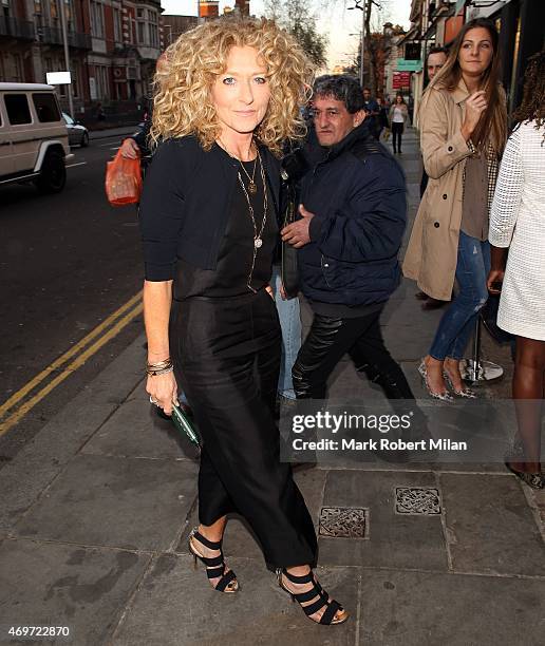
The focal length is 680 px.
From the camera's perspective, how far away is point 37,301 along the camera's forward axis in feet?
23.8

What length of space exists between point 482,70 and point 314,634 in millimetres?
3048

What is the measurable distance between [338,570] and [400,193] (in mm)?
1659

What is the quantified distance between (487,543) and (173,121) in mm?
2150

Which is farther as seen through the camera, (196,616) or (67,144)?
(67,144)

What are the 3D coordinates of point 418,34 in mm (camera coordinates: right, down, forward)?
(9573, -18903, 44750)

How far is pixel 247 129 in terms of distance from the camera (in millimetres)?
2236

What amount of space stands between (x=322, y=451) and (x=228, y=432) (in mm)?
1565

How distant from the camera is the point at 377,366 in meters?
3.62

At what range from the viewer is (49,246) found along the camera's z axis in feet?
32.7

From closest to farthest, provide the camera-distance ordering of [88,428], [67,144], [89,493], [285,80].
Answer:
[285,80], [89,493], [88,428], [67,144]

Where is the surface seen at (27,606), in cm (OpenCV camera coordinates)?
(-95, 110, 265)

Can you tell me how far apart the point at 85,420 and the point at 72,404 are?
0.31 meters

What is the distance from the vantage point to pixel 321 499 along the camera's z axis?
3.33m

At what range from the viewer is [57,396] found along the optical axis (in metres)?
4.91

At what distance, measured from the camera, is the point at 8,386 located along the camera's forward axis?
16.8 ft

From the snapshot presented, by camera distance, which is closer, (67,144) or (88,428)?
(88,428)

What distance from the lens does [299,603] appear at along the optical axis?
256 centimetres

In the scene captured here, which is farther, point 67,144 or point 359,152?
point 67,144

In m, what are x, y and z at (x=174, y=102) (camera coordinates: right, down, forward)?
(-0.31, -0.70, 2.18)

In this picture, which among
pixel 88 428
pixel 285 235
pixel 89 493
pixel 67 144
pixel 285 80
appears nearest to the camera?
pixel 285 80

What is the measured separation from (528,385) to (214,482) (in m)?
1.71

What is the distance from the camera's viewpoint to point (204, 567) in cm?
285
